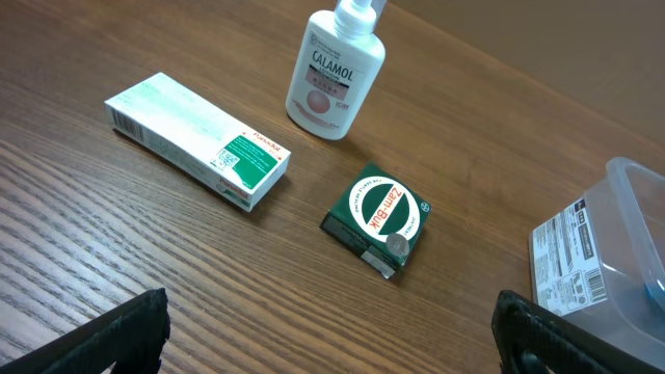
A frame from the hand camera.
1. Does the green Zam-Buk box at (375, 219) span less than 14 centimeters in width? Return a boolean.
true
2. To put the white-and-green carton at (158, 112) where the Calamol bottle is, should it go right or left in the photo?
right
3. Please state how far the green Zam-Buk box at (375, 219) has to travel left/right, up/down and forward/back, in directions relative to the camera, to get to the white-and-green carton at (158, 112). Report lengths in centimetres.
left 15.1 centimeters, then up 7.5 centimeters, then back 0.8 centimeters
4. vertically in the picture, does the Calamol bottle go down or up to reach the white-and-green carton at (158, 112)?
down
